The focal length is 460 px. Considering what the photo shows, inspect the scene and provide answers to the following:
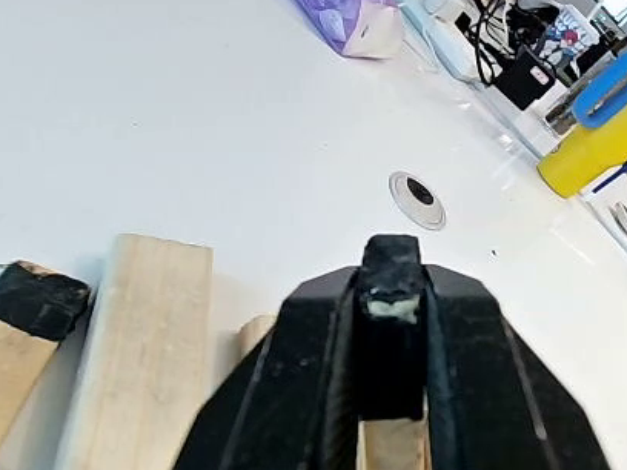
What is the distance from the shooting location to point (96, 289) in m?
0.185

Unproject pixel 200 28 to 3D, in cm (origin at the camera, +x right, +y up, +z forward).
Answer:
(-7.5, 14.1, 33.8)

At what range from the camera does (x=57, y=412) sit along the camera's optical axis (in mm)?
152

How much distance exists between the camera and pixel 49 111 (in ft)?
0.742

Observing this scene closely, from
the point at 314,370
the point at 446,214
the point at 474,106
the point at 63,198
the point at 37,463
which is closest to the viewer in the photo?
the point at 314,370

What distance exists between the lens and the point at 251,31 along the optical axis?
14.94 inches

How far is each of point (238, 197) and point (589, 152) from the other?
0.514 m

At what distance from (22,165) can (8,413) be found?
0.339 ft

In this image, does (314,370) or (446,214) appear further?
(446,214)

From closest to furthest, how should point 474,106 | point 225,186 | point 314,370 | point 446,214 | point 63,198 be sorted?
point 314,370 < point 63,198 < point 225,186 < point 446,214 < point 474,106

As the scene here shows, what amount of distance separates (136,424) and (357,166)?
0.241 meters

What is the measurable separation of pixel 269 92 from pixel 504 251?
0.798 ft

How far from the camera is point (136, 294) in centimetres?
17.4

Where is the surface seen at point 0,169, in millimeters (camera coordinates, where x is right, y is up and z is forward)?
(-116, 24, 197)

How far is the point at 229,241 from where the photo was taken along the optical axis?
23.5 centimetres

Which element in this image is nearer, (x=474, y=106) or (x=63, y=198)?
(x=63, y=198)

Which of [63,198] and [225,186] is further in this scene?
[225,186]

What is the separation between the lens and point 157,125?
25.8 centimetres

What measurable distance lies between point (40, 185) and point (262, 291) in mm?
97

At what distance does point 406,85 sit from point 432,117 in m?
0.050

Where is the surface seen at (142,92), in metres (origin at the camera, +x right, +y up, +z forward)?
(-0.089, 0.075, 0.266)

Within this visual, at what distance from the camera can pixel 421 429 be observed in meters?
0.087

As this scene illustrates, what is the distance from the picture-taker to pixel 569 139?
589 mm
